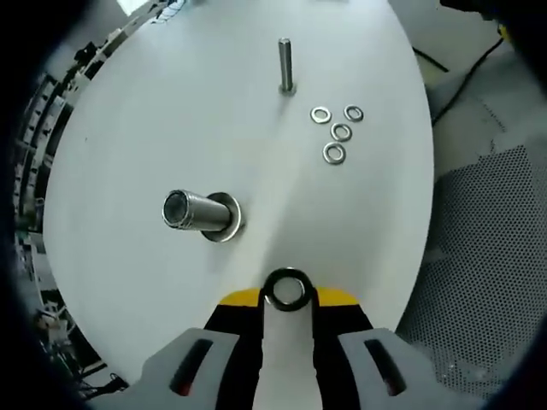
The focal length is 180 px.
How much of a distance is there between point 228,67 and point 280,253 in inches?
8.46

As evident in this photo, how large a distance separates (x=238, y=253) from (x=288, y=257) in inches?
1.52

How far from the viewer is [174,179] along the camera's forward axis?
5.74 inches

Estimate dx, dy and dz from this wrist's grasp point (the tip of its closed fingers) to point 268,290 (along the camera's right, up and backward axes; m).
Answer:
(-0.010, -0.011, -0.001)

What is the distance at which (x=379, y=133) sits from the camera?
0.14 m

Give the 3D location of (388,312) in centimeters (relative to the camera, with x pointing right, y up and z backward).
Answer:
(9.1, -9.1, -12.1)

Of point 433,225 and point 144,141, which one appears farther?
point 144,141

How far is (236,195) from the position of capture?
140 millimetres

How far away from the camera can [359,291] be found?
12.6 centimetres

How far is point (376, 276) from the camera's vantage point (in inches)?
4.98

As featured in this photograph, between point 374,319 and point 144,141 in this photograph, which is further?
point 144,141

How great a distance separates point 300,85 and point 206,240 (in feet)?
0.56

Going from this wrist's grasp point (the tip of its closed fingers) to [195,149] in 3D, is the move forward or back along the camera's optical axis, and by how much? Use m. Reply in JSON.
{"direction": "forward", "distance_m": 0.024}

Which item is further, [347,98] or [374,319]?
[347,98]

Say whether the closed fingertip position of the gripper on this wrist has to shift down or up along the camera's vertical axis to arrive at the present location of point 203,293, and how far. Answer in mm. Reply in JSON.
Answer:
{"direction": "down", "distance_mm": 23}

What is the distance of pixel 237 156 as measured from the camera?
0.14m

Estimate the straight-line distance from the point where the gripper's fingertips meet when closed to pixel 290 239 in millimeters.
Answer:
29

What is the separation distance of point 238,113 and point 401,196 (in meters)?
0.17

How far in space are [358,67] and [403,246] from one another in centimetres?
20.2

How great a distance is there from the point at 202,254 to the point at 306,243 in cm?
8.6

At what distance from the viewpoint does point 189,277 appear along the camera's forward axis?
0.13 meters

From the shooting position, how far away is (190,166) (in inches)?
5.75

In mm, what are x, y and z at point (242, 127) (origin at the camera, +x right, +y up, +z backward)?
(-39, 72, -148)

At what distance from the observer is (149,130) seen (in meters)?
0.16

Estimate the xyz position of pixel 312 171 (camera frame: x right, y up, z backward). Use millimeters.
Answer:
(21, 29, -139)
